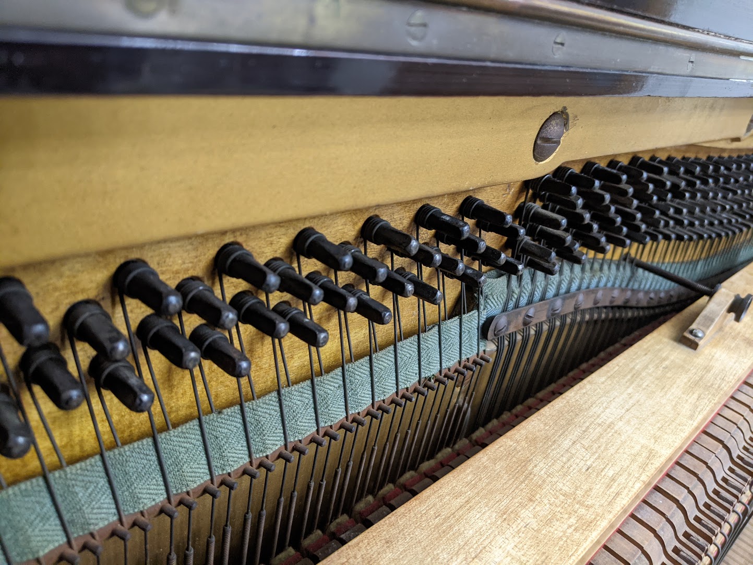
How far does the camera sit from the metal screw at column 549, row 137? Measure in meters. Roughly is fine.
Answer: Estimated at 0.31 m.
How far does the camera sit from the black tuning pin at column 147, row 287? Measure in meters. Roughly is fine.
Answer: Estimated at 0.22 m.
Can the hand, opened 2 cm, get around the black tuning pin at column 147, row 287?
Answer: yep
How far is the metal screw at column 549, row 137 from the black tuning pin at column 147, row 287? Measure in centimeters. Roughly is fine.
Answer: Just about 16 cm.
